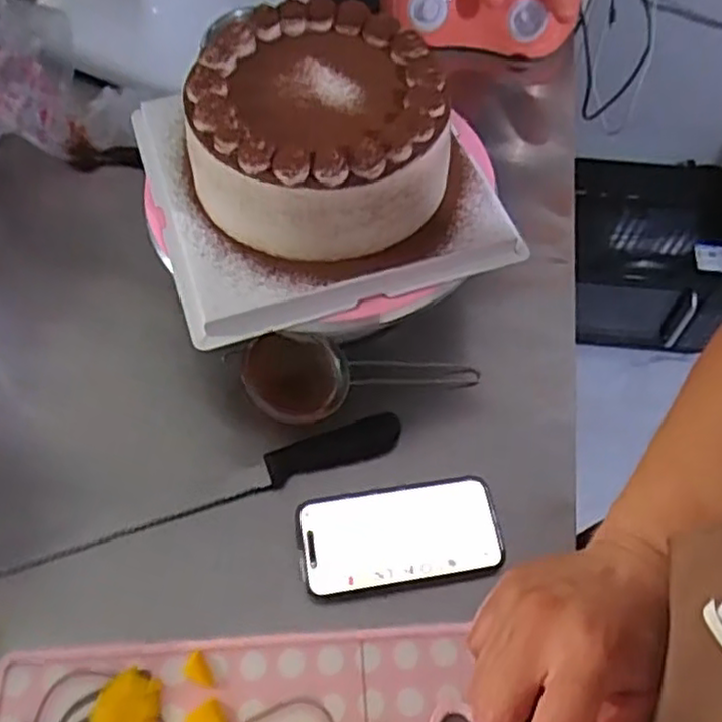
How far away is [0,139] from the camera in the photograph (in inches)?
32.37

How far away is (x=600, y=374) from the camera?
144.7 centimetres

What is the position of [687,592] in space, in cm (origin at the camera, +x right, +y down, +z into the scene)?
(13.0, 9.2, 28.9)

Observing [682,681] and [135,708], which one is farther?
[135,708]

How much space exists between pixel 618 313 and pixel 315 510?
3.238ft

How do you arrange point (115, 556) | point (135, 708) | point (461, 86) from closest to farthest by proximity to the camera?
point (135, 708)
point (115, 556)
point (461, 86)

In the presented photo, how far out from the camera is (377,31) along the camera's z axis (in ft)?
1.85

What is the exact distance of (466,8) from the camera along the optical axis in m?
0.85

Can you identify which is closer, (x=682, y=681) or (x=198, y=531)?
(x=682, y=681)

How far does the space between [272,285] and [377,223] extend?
0.09 meters

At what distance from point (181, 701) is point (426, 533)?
214mm

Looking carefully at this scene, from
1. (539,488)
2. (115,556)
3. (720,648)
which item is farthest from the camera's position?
(539,488)

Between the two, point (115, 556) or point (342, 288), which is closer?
point (342, 288)

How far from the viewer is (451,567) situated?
567 millimetres

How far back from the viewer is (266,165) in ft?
1.63

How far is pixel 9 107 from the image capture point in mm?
787

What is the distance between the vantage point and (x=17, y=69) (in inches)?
29.76

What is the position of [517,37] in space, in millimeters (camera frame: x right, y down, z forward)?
(183, -376, 845)

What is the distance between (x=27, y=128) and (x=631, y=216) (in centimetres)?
111.6

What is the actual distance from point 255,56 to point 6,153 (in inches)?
16.16

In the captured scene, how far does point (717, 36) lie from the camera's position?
1.22 meters

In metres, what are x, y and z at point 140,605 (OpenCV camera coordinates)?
(-0.181, 0.200, 0.599)

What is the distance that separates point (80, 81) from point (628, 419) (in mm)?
1113
